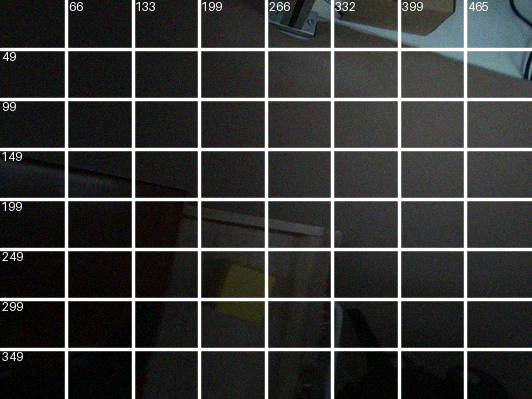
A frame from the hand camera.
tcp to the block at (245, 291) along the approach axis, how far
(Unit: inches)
6.3 inches along the approach axis.

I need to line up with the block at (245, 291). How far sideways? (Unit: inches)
0.5 inches to the left, more or less.

